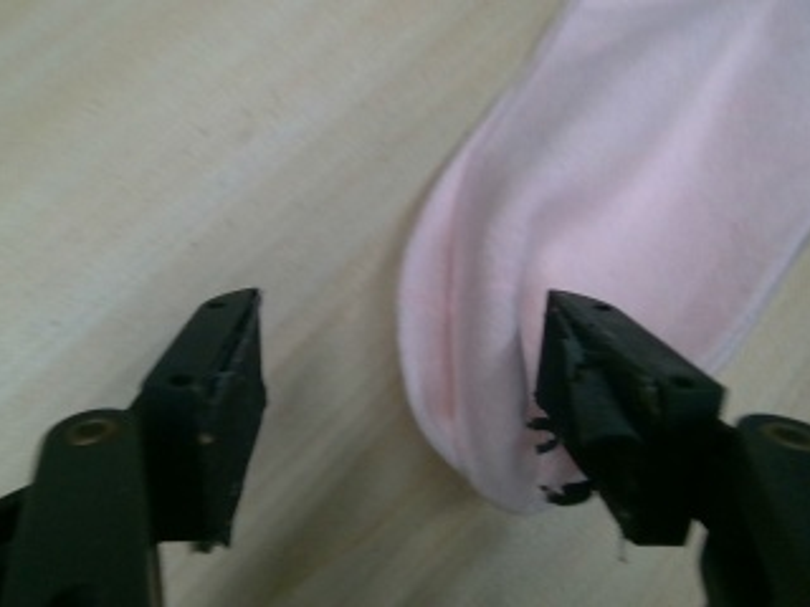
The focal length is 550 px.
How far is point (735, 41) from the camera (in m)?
0.14
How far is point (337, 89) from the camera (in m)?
0.14
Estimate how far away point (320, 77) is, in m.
0.14
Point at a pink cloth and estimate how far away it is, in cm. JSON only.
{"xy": [646, 175], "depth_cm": 11.8}
